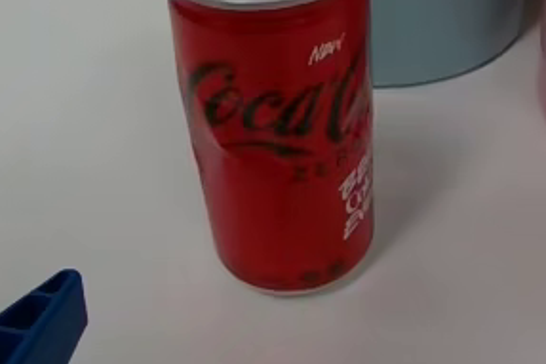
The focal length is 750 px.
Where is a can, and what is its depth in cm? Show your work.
Pixel: (280, 115)
Endpoints: (185, 110), (372, 103)
Size in the image = sqrt((372 - 185)^2 + (110 - 103)^2) = 187 px
True size: about 5.0 cm
Distance = focal length * true size / size in the image = 750 * 5.0 / 187 = 20.1 cm
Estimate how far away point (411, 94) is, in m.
0.319
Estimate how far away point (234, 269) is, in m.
0.229
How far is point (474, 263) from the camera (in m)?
0.239
